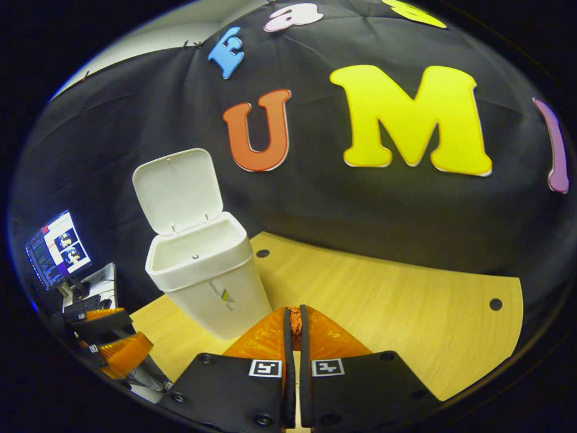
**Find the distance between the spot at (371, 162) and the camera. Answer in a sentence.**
From where the picture was taken, the spot at (371, 162) is about 41.0cm away.

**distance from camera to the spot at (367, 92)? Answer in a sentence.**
From the viewpoint of this photo, the spot at (367, 92) is 32.8cm away.

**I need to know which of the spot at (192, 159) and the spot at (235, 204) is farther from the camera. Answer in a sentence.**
Between the spot at (192, 159) and the spot at (235, 204), the more distant from the lens is the spot at (235, 204).

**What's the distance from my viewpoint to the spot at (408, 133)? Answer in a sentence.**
The scene depth at the spot at (408, 133) is 32.0cm.

